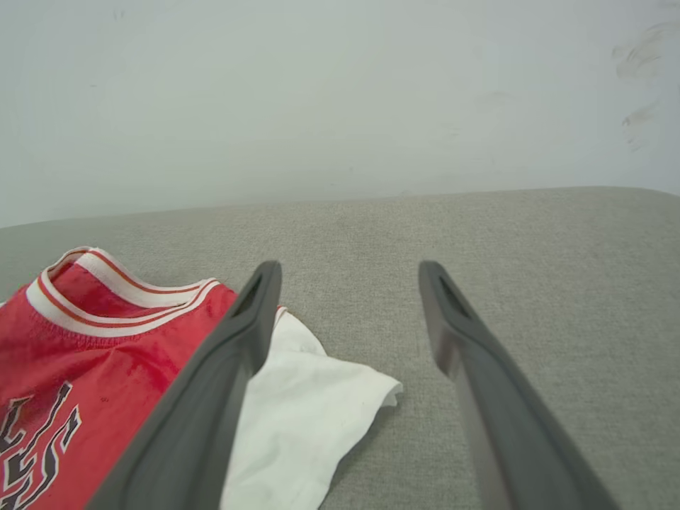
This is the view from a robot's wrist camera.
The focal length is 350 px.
closer one (the point at <329, 477>, the pale wall seen at <318, 93>)	the point at <329, 477>
the point at <101, 135> camera distance	62.6 centimetres
the point at <204, 404> distance from viewpoint	6.5 centimetres
the pale wall seen at <318, 93> distance from the point at <101, 135>	41.8 centimetres
